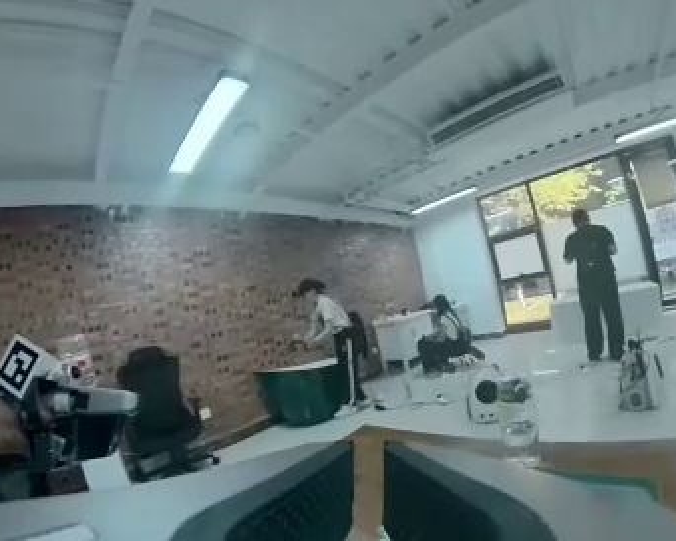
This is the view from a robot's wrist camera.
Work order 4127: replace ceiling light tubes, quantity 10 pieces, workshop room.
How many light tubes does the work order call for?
The work order calls for 10 pieces.
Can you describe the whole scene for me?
This is a bright room with a white ceiling, long ceiling lights, a brick wall and large windows on the right. One person leans over a green tub, another is crouched or seated low near a white table, and a third stands by the windows in dark clothes. Part of a gripper shows at the bottom, and there is a black office chair and some equipment around the room.
If you measured from the camera, would the wall at (124, 289) or the surface at (551, 261) be closer?
the wall at (124, 289)
The surface at (315, 120) is less than 1.4 meters from camera, true?
No
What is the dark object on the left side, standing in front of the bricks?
It is a black office chair.
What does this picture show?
It shows a tilted, wide-angle view of a bright indoor workspace with three people, a brick wall and various pieces of equipment.
